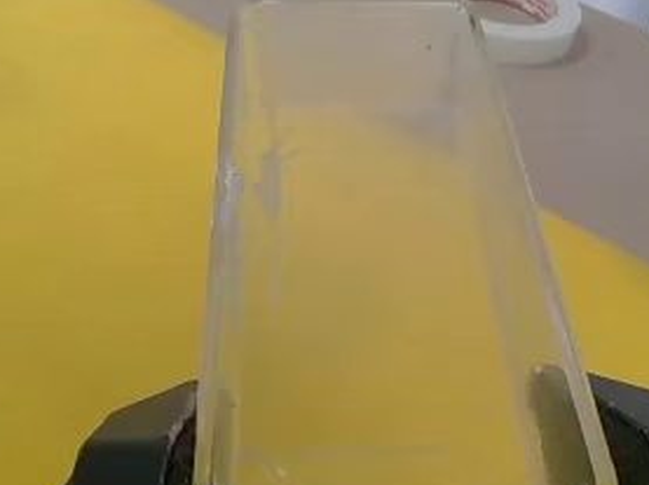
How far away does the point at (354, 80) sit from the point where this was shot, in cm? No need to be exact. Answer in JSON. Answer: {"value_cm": 13}
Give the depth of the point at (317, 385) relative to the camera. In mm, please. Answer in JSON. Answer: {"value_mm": 95}
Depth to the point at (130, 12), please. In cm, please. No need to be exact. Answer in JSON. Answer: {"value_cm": 50}
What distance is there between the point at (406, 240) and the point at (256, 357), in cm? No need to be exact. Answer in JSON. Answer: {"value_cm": 3}
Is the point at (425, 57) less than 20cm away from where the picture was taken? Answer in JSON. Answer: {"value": true}
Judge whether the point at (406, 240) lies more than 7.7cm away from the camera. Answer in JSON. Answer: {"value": true}
